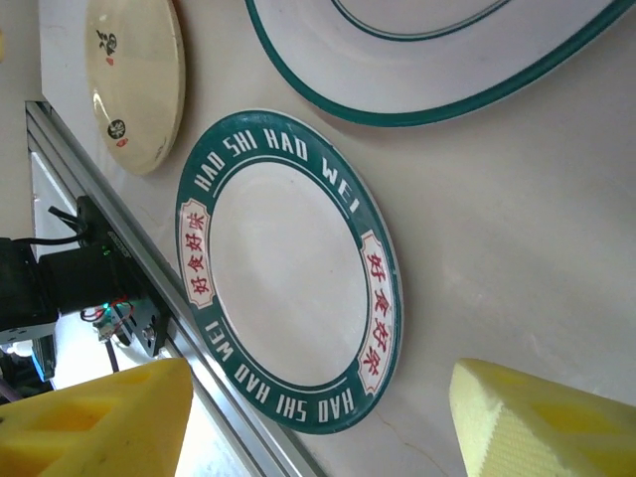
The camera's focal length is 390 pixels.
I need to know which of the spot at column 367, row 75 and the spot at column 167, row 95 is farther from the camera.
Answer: spot at column 167, row 95
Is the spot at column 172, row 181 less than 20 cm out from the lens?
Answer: no
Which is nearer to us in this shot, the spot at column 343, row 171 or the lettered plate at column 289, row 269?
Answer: spot at column 343, row 171
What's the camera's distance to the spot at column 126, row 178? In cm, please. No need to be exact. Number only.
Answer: 36
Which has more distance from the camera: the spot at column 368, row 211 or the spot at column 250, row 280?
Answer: spot at column 250, row 280
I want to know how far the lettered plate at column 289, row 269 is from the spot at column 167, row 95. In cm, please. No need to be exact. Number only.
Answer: 16
